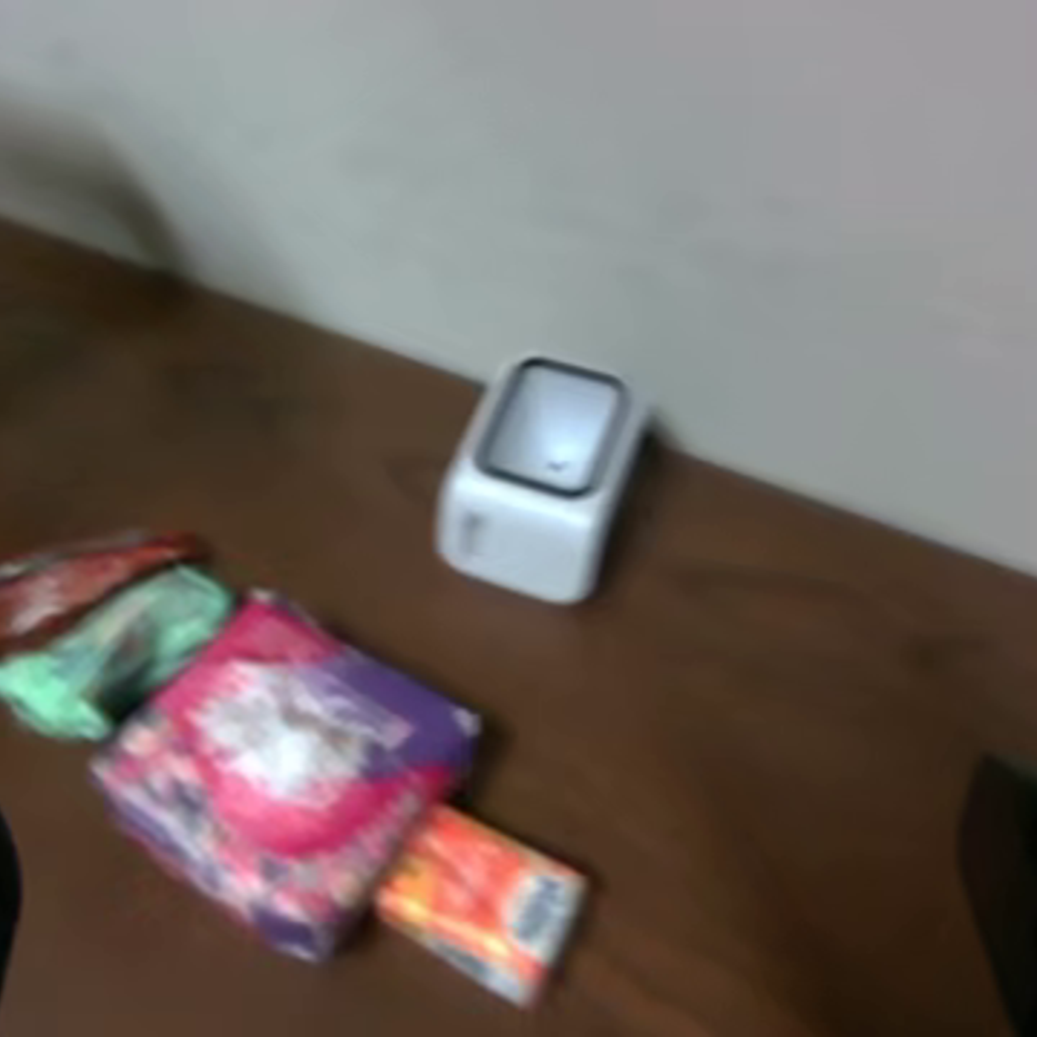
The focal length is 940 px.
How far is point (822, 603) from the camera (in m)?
0.531
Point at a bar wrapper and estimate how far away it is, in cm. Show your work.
Pixel: (476, 897)
Opposite edges: (400, 864), (562, 945)
Size in the image = √((562 − 400)² + (945 − 864)²) = 181 px
Actual size ≈ 7.3 cm
Distance = focal length × actual size / size in the image = 940 × 7.3 / 181 = 37.9 cm
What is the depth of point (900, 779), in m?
0.453
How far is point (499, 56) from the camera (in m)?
0.517
